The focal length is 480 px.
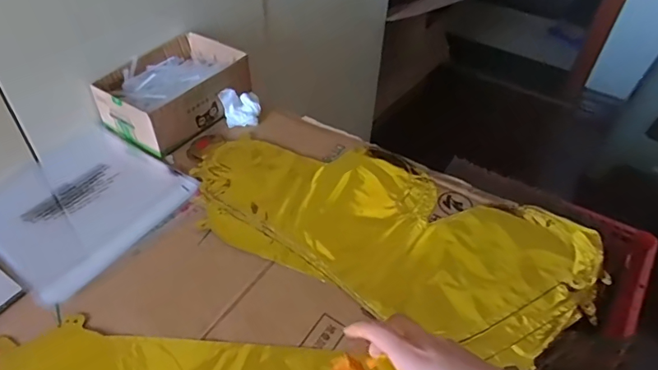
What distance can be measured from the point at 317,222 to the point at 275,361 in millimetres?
171

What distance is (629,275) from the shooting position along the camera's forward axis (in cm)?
85.9

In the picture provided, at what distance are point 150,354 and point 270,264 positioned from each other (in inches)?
5.74

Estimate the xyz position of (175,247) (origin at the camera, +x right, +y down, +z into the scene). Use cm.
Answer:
(-16.7, 6.8, 50.4)

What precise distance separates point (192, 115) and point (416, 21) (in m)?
1.608

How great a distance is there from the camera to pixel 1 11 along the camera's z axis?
577 millimetres

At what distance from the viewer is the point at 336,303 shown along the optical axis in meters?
0.469

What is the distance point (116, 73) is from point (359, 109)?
100.2 cm

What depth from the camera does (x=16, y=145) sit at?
610 millimetres

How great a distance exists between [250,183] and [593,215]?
2.257ft

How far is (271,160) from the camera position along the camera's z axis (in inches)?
23.62

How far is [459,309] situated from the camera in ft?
1.599

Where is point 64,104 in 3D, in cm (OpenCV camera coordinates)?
(-38.3, -11.7, 65.5)

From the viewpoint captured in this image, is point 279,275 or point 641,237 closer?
point 279,275

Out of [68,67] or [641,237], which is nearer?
[68,67]

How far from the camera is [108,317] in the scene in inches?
17.36

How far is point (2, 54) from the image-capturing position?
0.590 metres

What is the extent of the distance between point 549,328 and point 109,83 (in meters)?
0.593

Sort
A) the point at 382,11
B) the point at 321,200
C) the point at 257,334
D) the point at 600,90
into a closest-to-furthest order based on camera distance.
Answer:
the point at 257,334, the point at 321,200, the point at 382,11, the point at 600,90

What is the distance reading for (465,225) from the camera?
543 mm

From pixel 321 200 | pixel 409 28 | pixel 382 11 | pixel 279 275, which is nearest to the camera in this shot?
pixel 279 275

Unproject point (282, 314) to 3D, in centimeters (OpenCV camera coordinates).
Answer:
(-4.6, 12.5, 46.0)
